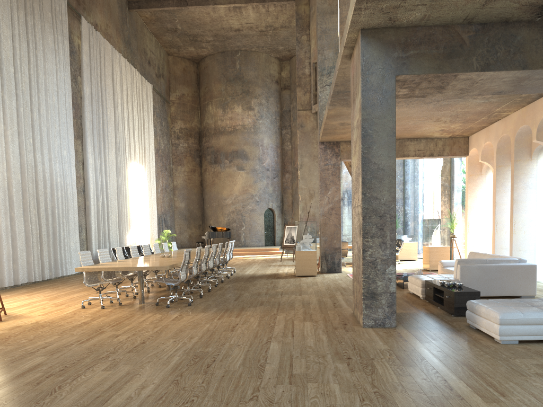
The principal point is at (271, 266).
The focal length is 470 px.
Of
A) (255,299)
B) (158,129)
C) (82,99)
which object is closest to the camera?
(255,299)

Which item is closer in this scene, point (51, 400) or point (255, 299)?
point (51, 400)

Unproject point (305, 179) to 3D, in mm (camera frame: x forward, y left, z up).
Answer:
(20558, -1509, 3844)

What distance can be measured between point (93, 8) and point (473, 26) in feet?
51.6

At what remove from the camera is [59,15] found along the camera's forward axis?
559 inches

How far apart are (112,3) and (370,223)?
59.1 feet

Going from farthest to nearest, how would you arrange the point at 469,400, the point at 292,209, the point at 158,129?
the point at 292,209 → the point at 158,129 → the point at 469,400

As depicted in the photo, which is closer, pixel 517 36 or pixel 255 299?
pixel 517 36

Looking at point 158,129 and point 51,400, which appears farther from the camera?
point 158,129

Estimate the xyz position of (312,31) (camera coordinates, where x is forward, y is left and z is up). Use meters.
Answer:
(19.78, -1.74, 10.00)

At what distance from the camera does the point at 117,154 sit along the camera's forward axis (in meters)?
18.5

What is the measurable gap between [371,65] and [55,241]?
11021 millimetres

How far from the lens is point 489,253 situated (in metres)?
26.2

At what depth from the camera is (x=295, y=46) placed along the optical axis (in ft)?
85.8

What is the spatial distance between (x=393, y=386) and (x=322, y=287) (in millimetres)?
6674

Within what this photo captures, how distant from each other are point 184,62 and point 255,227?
10.6 m

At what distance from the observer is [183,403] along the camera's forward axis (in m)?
3.63

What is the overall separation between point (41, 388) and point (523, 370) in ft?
14.1

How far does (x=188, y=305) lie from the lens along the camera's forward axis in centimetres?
836

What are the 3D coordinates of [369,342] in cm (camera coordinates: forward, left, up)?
(541, -114, -88)

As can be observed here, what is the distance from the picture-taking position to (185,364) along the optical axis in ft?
15.4

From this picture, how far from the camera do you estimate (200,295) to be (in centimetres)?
972

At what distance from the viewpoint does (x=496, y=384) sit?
390 cm
